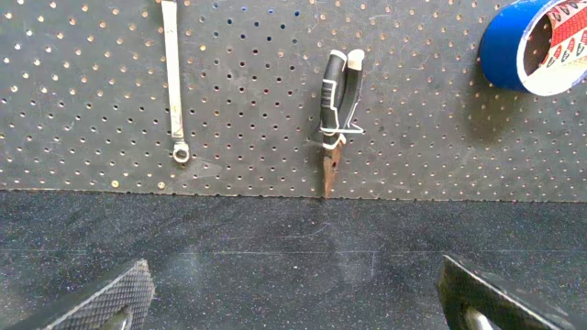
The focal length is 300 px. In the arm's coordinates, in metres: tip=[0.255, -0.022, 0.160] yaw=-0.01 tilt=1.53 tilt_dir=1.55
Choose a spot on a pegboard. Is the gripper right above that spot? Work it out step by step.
Pegboard: pixel (83, 137)
Going straight down, the gripper lands: below the picture
Offset right in the picture ≈ -0.225 m
Offset up in the picture ≈ 0.210 m
Picture right, in the arm's axes = (cos(yaw), sin(yaw)) = (cos(-0.01), sin(-0.01)) = (1.000, -0.010)
Picture up, in the arm's axes = (-sin(yaw), cos(yaw)) = (0.010, 1.000)
Move = offset right × picture right + offset up × picture up = -0.225 × (1.000, -0.010) + 0.210 × (0.010, 1.000) = (-0.223, 0.212) m
Goal = tip + move = (0.255, -0.022) + (-0.223, 0.212) = (0.032, 0.190) m
Distance to move = √((-0.223)² + 0.212²) = 0.308 m
Lined up (within 0.02 m)? 0.308 ≥ 0.02, so no
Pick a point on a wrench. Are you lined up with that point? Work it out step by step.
Wrench: pixel (171, 78)
Going straight down, the gripper lands: below the picture
Offset right in the picture ≈ -0.130 m
Offset up in the picture ≈ 0.228 m
Picture right, in the arm's axes = (cos(yaw), sin(yaw)) = (cos(-0.01), sin(-0.01)) = (1.000, -0.010)
Picture up, in the arm's axes = (-sin(yaw), cos(yaw)) = (0.010, 1.000)
Move = offset right × picture right + offset up × picture up = -0.130 × (1.000, -0.010) + 0.228 × (0.010, 1.000) = (-0.128, 0.229) m
Goal = tip + move = (0.255, -0.022) + (-0.128, 0.229) = (0.127, 0.207) m
Distance to move = √((-0.128)² + 0.229²) = 0.262 m
Lined up (within 0.02 m)? 0.262 ≥ 0.02, so no
